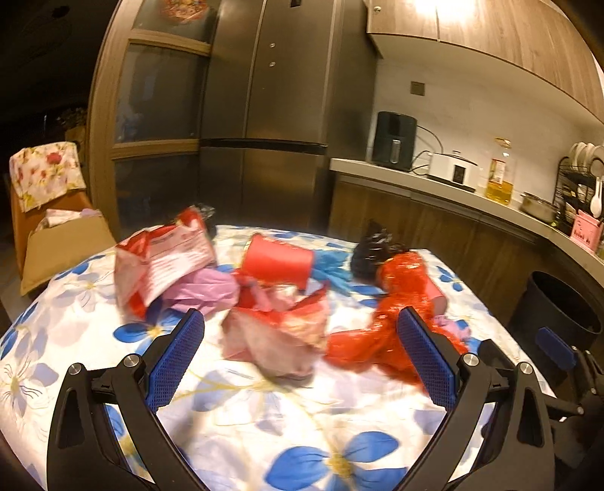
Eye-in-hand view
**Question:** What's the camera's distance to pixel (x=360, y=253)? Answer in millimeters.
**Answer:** Approximately 335 mm

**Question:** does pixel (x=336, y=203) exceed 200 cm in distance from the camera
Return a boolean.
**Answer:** False

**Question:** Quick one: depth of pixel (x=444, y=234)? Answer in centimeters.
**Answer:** Approximately 78.1 cm

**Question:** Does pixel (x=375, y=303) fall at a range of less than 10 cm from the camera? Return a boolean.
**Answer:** False

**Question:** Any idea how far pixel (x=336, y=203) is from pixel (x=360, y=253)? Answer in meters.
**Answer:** Approximately 0.671 m

